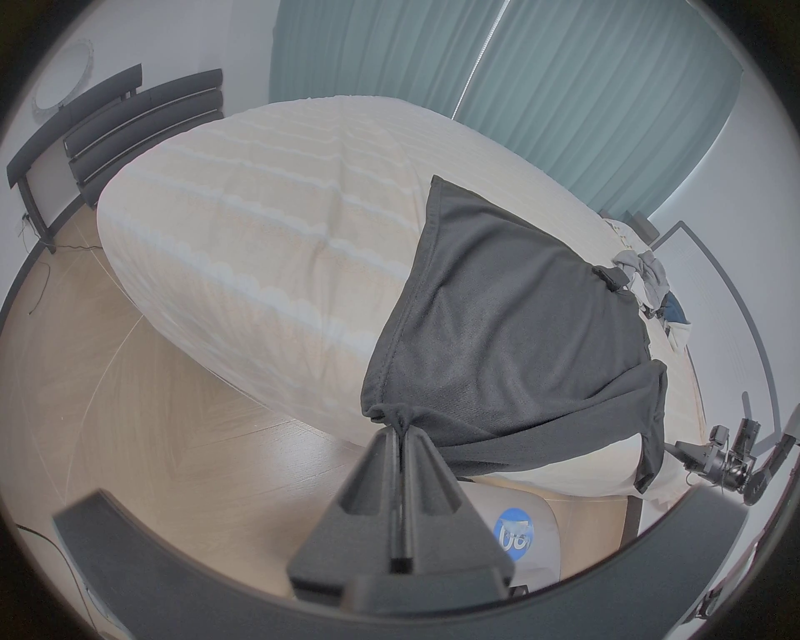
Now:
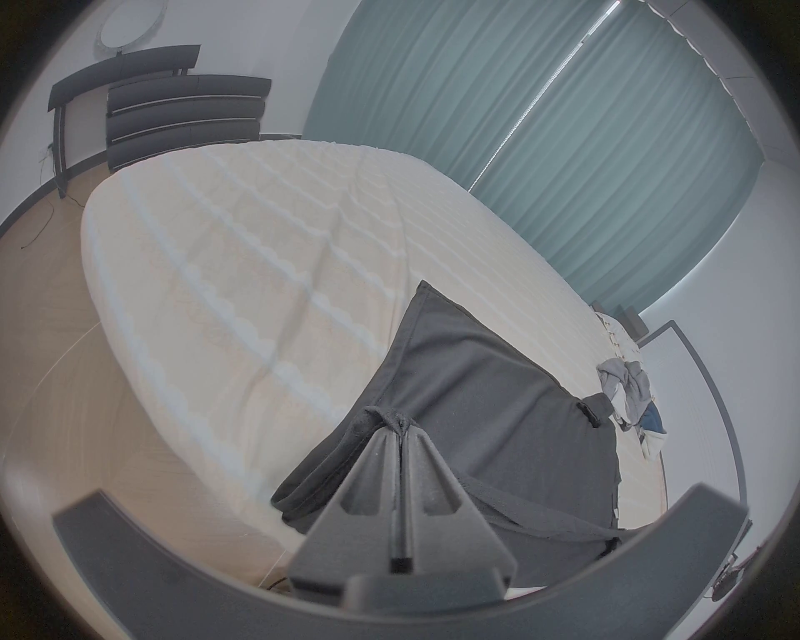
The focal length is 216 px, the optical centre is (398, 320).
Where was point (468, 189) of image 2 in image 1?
[450, 117]
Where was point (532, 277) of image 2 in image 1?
[532, 183]
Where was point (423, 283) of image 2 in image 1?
[434, 177]
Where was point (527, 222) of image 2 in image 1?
[518, 139]
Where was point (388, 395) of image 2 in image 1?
[429, 251]
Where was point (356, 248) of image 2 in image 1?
[366, 164]
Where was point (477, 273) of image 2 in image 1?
[478, 177]
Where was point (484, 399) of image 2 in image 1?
[511, 257]
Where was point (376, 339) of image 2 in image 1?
[406, 219]
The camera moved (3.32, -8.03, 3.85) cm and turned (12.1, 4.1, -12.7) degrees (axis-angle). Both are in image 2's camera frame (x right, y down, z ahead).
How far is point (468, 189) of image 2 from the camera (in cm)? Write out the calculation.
Same point in image 1: (450, 117)
Lens distortion: too large to triangulate
Depth by eye ≈ 142.4 cm
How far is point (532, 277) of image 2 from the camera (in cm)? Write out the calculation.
Same point in image 1: (532, 183)
Lens distortion: too large to triangulate
Depth by eye ≈ 66.7 cm
